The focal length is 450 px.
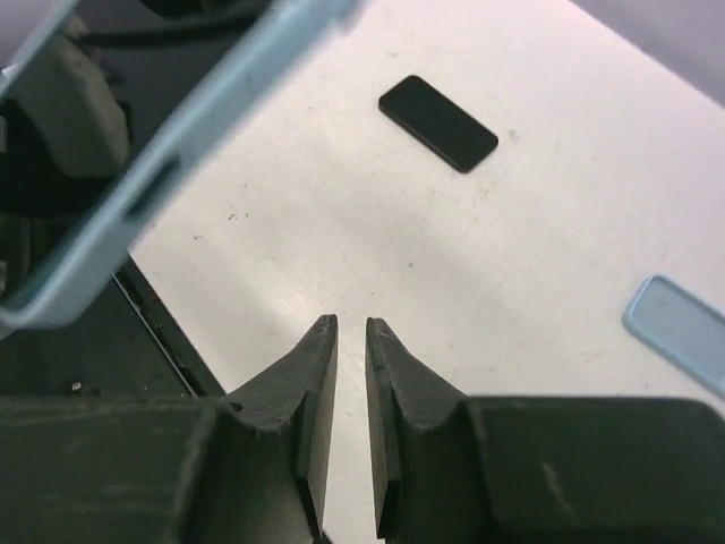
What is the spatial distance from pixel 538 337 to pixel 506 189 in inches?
6.89

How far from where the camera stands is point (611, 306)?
0.457m

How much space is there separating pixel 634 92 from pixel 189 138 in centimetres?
66.3

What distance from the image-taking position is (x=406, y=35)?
61.7 centimetres

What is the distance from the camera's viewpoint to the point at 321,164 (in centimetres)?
52.2

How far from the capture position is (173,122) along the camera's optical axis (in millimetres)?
99

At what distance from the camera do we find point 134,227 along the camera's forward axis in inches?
4.29

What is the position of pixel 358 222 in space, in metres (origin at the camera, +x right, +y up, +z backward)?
(-0.002, 0.052, -0.490)

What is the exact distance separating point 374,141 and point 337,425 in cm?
32.8

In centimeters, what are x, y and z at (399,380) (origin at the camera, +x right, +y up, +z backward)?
(0.8, -2.2, -9.0)

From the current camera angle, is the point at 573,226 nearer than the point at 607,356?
No

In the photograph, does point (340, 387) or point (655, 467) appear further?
point (340, 387)

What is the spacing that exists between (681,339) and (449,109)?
362 millimetres

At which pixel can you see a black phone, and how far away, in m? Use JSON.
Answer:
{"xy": [438, 124], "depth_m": 0.547}

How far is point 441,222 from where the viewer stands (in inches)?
19.41

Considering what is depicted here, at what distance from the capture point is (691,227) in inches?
19.67

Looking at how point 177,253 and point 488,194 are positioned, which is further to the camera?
point 488,194

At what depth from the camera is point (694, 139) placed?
553mm
